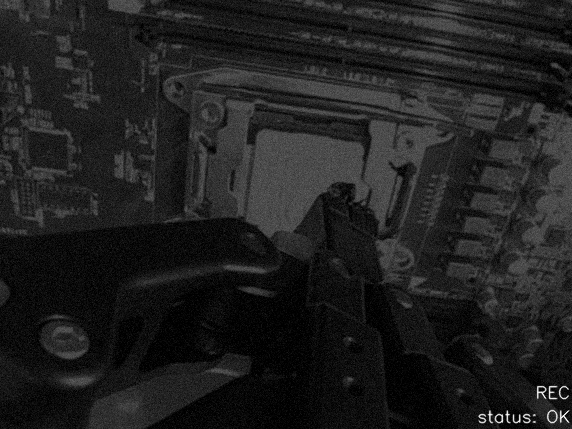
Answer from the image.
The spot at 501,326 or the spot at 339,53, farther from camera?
The spot at 501,326
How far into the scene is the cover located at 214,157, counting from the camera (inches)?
About 8.0 in
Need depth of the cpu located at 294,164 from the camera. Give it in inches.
About 8.0 in
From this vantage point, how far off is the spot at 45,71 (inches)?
About 7.7 in
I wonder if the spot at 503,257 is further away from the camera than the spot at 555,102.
Yes
